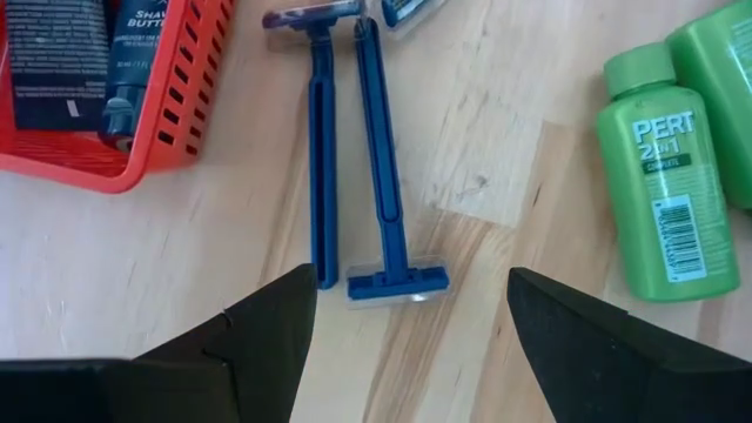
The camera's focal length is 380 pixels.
What 3D move, in the hand's own frame, puts the fingertips on the bright green bottle seen at (653,131) (centimeters)? Positive means right and up and forward.

[9.1, 3.7, 4.5]

What 3D move, in the hand's own frame, puts the fingertips on the blue razor seen at (311,19) (centimeters)? Use signs: + is right and up and forward.

[-3.7, 7.7, 6.9]

